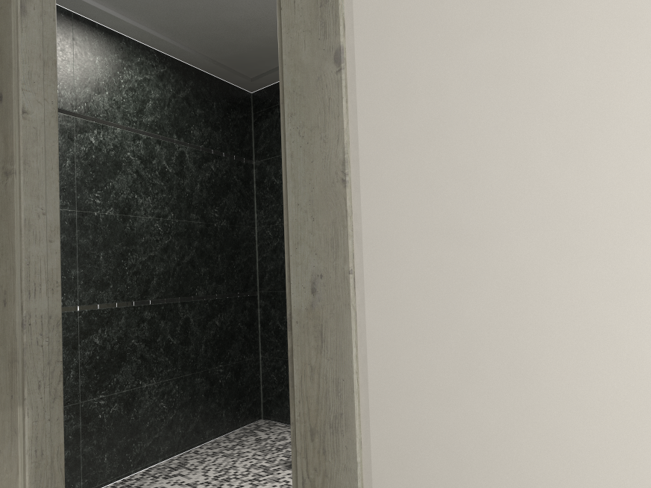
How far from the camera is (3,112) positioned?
240 centimetres

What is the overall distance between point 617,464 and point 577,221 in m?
0.51

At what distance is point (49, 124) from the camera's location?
2.46 metres

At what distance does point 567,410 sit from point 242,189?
4.46m

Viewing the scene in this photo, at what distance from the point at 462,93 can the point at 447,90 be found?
0.12 feet

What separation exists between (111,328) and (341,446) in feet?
9.59

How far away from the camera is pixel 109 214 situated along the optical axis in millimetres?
4206

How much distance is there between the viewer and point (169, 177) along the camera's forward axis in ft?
15.5

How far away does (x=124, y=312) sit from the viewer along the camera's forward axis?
4.28 m

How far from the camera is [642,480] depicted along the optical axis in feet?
4.18

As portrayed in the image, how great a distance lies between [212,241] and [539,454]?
4.03 metres

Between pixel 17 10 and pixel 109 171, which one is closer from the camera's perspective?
pixel 17 10

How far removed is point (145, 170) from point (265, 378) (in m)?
2.07

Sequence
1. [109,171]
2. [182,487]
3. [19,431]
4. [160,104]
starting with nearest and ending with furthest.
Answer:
1. [19,431]
2. [182,487]
3. [109,171]
4. [160,104]

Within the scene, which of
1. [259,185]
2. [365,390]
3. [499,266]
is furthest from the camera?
[259,185]

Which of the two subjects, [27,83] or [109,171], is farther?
[109,171]

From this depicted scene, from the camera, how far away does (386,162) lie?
154 centimetres

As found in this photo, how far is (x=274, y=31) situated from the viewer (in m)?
4.42

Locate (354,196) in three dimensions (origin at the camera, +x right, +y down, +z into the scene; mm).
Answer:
(71, -115, 1572)

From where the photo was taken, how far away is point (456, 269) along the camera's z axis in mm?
1455

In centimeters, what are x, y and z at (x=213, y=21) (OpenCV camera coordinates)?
(-70, -141, 426)

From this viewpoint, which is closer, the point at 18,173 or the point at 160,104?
the point at 18,173

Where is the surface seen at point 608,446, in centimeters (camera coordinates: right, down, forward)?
(59, 43, 130)
